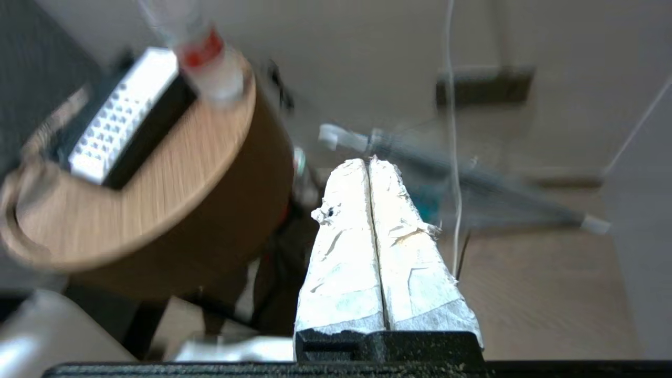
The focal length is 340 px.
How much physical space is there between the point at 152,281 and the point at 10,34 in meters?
0.556

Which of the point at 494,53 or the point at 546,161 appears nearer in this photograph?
the point at 494,53

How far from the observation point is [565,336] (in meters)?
0.749

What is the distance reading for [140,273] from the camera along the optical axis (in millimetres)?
421

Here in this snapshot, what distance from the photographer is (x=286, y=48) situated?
640 millimetres

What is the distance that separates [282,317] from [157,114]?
661 mm

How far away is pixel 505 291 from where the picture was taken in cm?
82.2

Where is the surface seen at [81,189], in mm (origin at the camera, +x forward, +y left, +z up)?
(477, 372, 2)

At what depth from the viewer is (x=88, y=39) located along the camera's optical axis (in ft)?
2.292

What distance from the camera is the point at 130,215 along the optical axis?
0.423m

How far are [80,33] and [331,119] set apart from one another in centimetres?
55.5

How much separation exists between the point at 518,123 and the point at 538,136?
6.6 centimetres

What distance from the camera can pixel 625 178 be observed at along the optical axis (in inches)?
29.35

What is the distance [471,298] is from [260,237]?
0.587 metres

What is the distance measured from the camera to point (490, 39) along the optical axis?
0.560m

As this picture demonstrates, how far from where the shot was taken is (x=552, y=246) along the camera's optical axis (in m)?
0.840

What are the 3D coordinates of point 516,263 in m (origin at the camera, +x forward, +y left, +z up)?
(0.844, -0.443, -0.181)

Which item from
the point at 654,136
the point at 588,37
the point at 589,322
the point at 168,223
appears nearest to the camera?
the point at 168,223

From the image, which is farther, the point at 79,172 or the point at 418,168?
the point at 418,168

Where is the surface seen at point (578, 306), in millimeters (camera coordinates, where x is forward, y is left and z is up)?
(769, -549, -265)

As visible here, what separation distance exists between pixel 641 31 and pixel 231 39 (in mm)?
687

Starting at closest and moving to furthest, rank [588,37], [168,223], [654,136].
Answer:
[168,223] < [588,37] < [654,136]

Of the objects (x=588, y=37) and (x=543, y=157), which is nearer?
(x=588, y=37)
